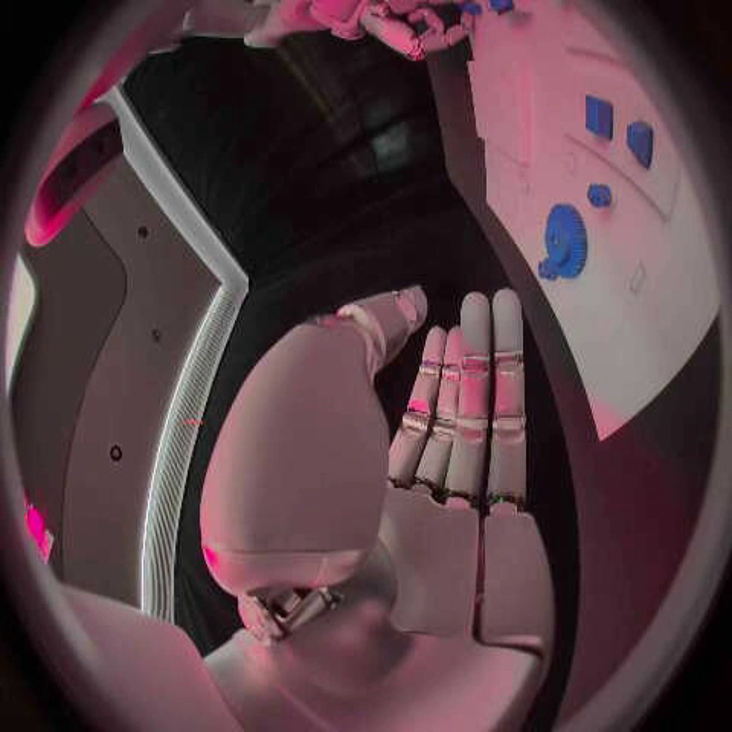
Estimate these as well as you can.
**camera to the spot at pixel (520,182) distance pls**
Somewhere near 19 cm.

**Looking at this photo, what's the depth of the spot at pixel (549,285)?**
Around 19 cm.

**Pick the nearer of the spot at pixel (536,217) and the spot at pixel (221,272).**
Looks like the spot at pixel (536,217).

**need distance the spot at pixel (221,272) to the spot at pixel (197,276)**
It comes to 22 cm.

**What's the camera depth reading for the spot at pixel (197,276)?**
About 131 cm from the camera.

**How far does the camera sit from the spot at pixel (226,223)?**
Looks like 131 cm.

